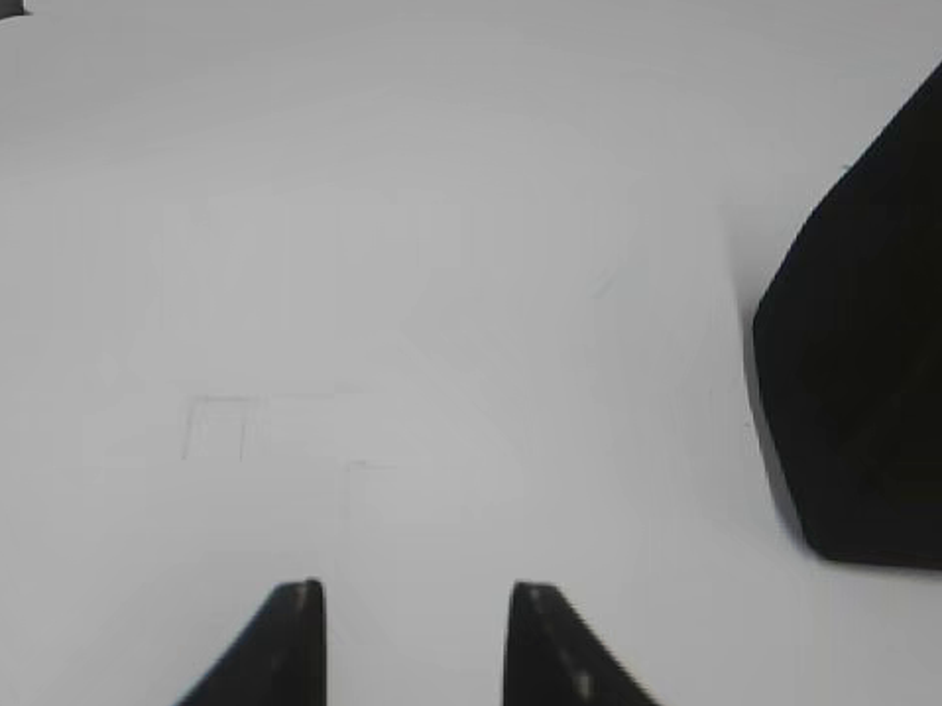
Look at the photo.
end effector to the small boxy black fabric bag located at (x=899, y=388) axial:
9.3 in
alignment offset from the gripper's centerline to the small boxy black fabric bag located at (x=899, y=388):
Right: 7.0 in, down: 1.9 in
